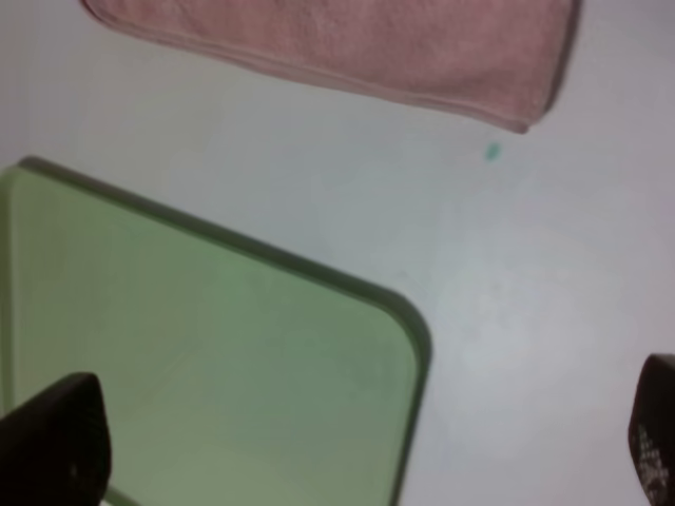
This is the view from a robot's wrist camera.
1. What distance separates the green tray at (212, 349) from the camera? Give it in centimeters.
Along the camera's viewing axis, the green tray at (212, 349) is 46.0 cm out.
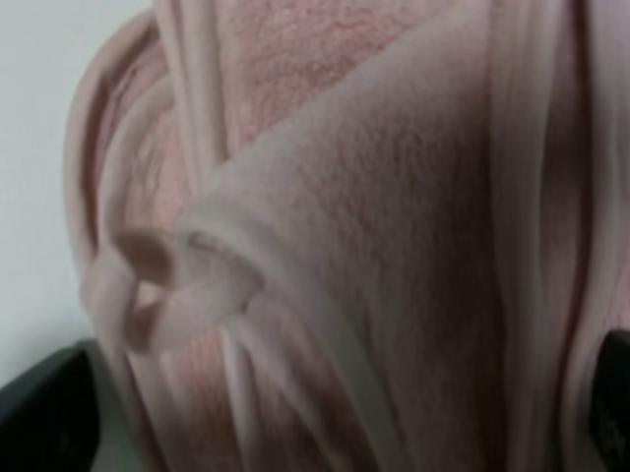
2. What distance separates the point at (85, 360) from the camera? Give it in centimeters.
Along the camera's viewing axis, the point at (85, 360) is 10.7 cm out.
